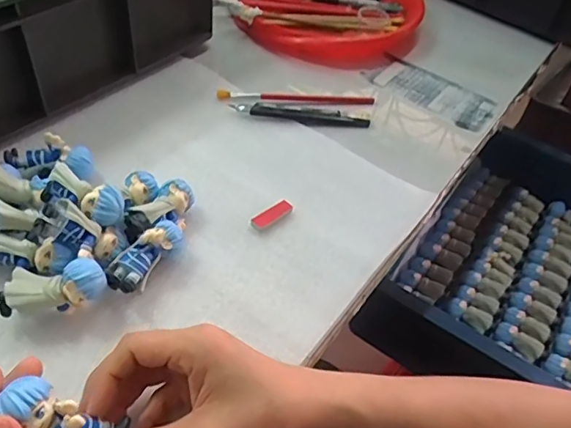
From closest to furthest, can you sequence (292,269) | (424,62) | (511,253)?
(292,269), (424,62), (511,253)

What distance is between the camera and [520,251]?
2.437ft

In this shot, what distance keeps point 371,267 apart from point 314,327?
0.07 metres

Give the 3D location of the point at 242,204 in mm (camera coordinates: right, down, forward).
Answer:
(-35, -8, 424)

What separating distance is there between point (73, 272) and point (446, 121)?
16.12 inches

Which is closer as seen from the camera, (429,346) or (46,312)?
(46,312)

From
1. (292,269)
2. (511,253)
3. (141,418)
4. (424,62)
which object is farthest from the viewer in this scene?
(511,253)

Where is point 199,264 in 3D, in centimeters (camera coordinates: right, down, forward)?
(-6.4, 3.7, 38.1)

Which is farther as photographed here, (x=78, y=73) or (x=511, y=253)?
(x=511, y=253)

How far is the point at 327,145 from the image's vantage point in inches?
19.28

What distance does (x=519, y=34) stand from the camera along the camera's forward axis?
29.20 inches

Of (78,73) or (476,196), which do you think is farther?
(476,196)

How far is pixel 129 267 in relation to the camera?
0.35m

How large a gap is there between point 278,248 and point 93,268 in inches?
5.44

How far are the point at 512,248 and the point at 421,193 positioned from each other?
0.35 meters

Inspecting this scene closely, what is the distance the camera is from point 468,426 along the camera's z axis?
306mm

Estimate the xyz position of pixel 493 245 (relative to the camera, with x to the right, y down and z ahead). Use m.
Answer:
(0.295, 0.044, 0.740)

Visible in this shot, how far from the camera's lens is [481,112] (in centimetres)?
58.3

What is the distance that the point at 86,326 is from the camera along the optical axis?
1.107 ft

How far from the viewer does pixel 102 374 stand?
26.4 cm

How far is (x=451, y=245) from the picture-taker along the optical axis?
2.406 ft

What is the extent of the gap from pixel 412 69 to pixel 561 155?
0.35 meters
